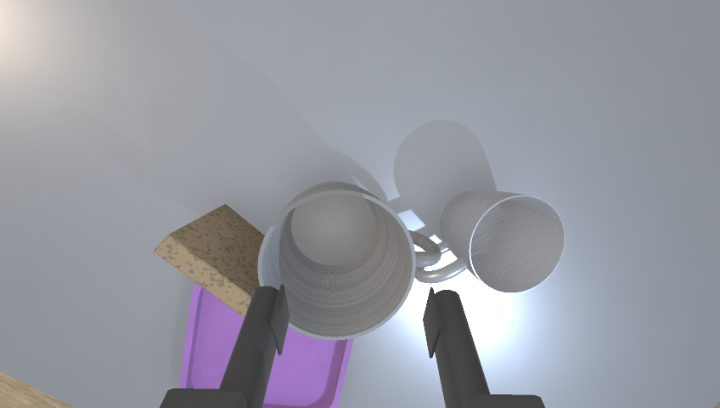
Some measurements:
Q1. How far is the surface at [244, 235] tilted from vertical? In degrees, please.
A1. 0

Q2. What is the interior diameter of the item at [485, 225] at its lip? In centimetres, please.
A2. 7

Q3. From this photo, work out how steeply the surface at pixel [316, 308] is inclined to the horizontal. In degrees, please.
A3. 89

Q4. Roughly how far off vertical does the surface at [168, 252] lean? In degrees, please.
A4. 90

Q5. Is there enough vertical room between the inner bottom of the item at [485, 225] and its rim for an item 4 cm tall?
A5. Yes.

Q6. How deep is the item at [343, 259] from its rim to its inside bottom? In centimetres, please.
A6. 10

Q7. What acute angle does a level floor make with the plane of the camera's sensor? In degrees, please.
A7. 12

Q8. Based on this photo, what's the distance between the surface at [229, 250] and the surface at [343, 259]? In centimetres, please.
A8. 11

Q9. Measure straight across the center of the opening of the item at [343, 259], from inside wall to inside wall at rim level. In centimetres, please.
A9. 9

